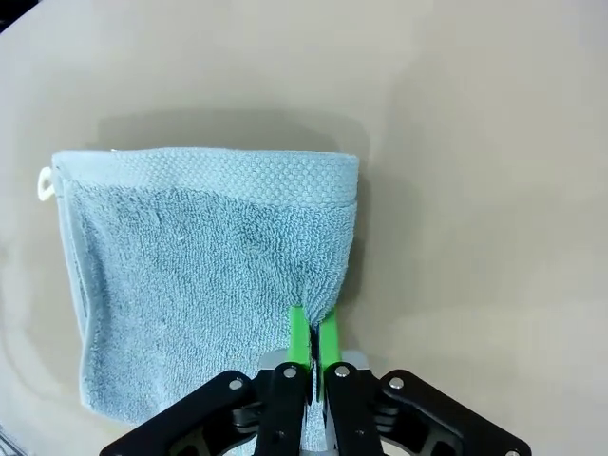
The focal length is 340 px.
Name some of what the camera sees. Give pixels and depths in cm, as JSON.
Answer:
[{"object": "terry cloth", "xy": [209, 265], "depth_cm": 15.1}]

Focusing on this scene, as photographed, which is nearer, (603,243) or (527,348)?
(603,243)

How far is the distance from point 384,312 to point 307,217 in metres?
0.067

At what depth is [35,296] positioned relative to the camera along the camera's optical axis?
241 millimetres

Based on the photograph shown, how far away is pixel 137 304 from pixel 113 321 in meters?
0.025

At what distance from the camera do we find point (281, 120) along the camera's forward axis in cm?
15.3

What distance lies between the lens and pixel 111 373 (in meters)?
0.174

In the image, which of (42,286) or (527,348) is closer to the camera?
(527,348)

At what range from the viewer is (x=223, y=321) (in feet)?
0.516

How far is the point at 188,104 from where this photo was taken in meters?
0.161

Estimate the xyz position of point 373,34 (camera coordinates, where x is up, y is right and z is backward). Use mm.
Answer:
(88, 30, -133)

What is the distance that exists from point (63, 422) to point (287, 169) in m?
0.420

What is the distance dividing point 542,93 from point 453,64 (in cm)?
4.5

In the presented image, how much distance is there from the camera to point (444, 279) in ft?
0.502

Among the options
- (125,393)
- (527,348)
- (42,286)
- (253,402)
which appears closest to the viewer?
(253,402)

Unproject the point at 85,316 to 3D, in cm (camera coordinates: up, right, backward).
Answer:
(-4.9, -13.2, -17.3)

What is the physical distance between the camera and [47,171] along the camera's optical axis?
0.194m

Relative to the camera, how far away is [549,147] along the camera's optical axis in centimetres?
12.6
